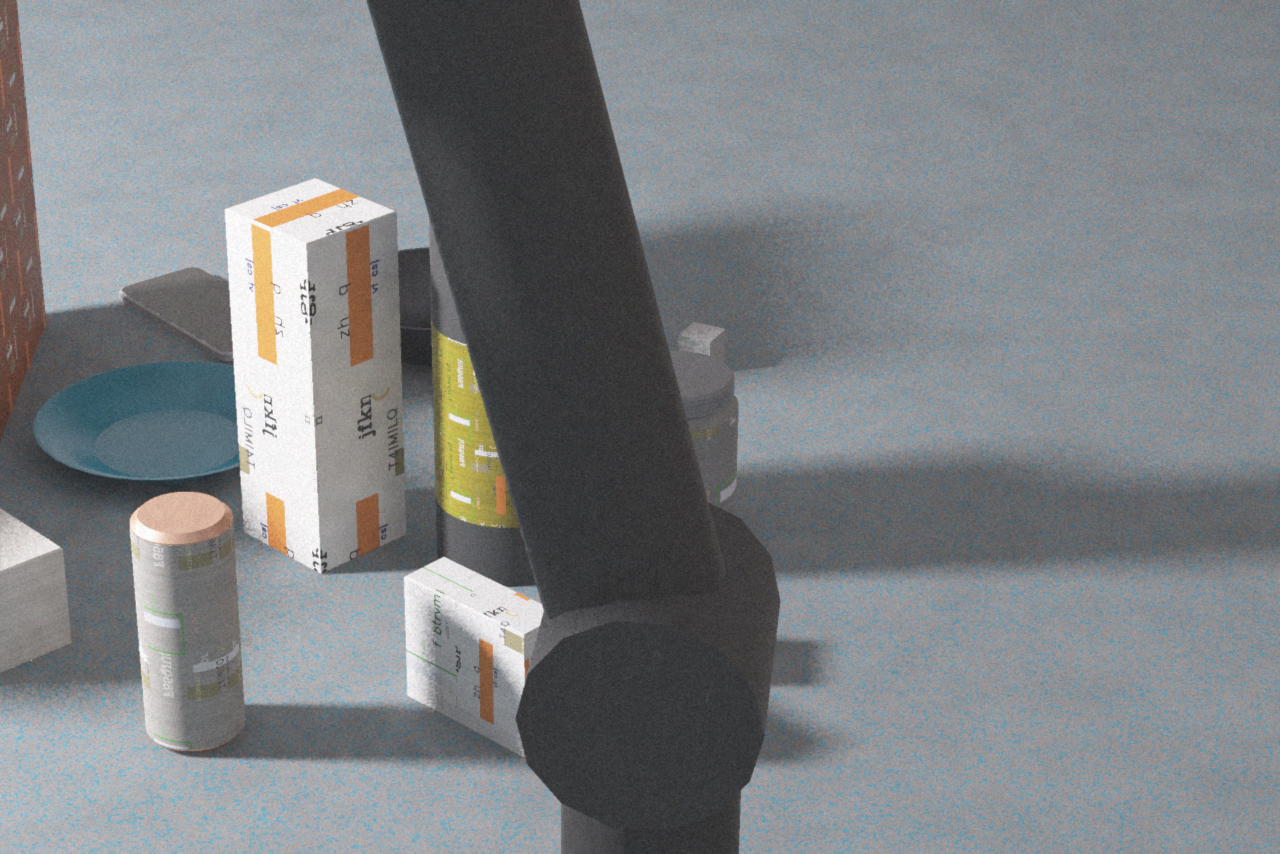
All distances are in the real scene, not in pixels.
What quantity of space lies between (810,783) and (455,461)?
30.1 centimetres

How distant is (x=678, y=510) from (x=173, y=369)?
771 mm

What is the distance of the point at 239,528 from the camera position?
5.703 ft

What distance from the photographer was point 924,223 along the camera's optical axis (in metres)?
2.177

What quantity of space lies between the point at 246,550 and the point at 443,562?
210mm

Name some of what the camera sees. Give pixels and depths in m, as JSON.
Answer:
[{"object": "block", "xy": [703, 340], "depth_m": 1.929}, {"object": "can", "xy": [188, 621], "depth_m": 1.477}]

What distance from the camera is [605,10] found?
2617 millimetres

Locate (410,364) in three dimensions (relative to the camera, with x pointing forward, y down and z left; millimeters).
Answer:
(1946, -43, 157)

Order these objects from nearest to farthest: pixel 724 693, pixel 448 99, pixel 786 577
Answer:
pixel 448 99, pixel 724 693, pixel 786 577

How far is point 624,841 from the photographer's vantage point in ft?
4.113

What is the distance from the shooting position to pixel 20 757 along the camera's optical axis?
1.513m

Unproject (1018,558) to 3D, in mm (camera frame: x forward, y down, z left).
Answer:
(1716, 79, -228)

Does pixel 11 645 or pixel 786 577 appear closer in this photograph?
pixel 11 645

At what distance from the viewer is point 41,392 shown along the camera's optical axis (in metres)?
1.901

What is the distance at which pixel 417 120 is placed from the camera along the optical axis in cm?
112.2

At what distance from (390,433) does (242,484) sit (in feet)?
0.326

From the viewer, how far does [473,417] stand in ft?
5.356

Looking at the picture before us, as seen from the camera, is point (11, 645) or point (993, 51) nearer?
point (11, 645)
